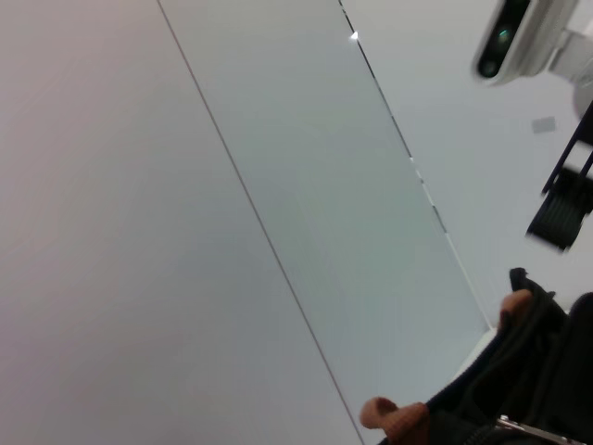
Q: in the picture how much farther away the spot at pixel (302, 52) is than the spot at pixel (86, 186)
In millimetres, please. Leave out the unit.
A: 296
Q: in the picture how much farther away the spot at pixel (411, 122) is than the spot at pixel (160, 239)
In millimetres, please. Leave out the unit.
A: 373
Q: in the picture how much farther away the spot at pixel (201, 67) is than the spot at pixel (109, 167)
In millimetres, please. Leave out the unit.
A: 126
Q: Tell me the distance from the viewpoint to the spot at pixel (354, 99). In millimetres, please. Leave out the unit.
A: 874
